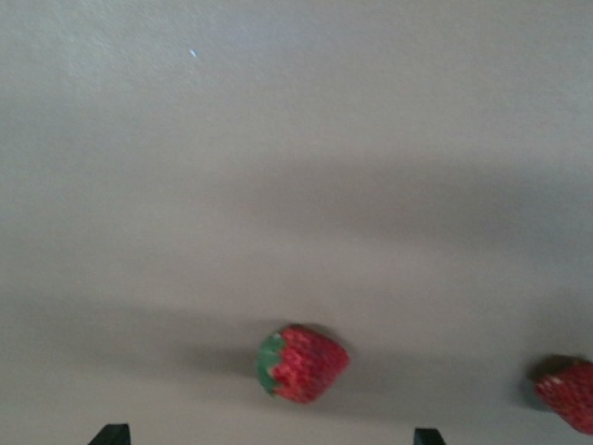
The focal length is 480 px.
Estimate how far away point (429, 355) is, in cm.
22.0
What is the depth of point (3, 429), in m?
0.24
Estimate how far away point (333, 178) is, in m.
0.20
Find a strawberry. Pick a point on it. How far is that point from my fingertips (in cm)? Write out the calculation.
Where the fingertips would meet: pixel (276, 436), depth ≈ 16.4 cm
Strawberry: pixel (300, 362), depth ≈ 20.3 cm
Forward = object depth - fingertip depth = 20.3 - 16.4 = 3.9 cm
Right of the fingertips ≈ 0.8 cm
Down from the fingertips ≈ -1.7 cm
Straight-line distance = √(forward² + right² + down²) = √(3.9² + 0.8² + (-1.7)²) = 4.3 cm
